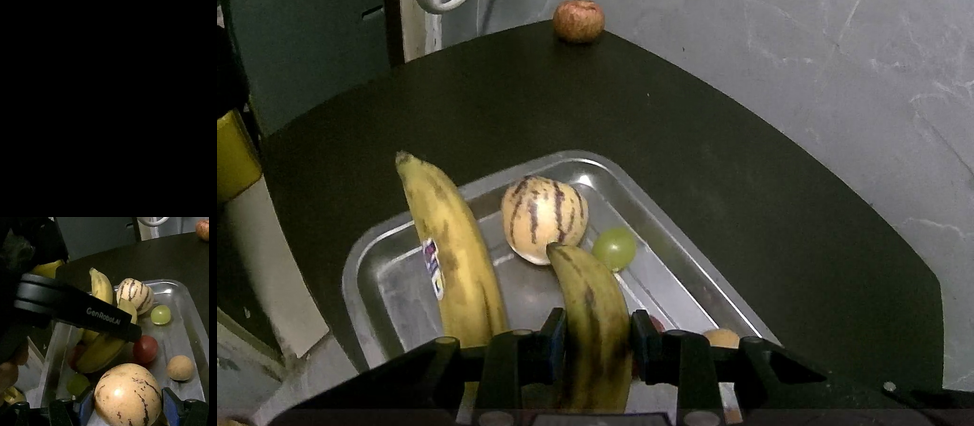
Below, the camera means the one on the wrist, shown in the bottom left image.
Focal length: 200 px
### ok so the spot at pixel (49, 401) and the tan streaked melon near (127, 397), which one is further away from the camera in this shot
The spot at pixel (49, 401)

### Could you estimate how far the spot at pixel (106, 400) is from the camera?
Approximately 11.9 cm

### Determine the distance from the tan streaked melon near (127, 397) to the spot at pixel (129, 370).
Approximately 2.0 cm

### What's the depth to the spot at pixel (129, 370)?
Approximately 13.0 cm

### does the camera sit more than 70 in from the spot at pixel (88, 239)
No

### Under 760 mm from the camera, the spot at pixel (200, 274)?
Yes

